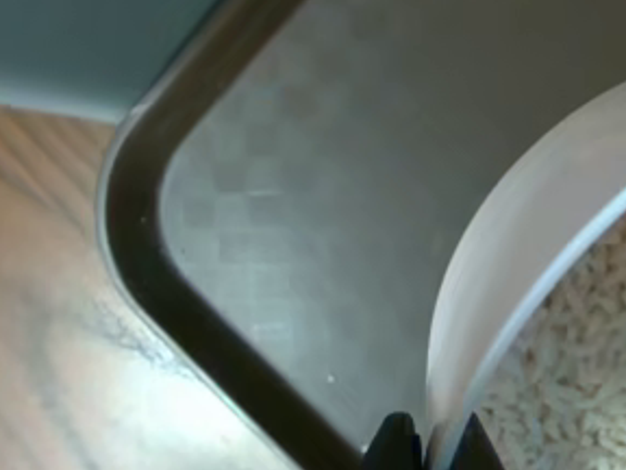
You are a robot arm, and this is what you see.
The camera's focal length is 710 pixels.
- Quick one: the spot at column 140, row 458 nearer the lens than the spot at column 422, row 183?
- No.
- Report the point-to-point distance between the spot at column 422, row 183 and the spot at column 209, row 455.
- Around 129 mm.
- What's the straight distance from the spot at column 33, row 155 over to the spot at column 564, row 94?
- Around 190 mm.
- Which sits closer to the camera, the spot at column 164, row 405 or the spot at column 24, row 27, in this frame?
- The spot at column 24, row 27.
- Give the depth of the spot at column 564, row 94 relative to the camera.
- Around 213 mm.
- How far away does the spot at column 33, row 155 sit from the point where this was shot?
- Around 274 mm.
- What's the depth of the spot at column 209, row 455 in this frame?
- Around 271 mm.
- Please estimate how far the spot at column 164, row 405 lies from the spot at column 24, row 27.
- Around 149 mm.
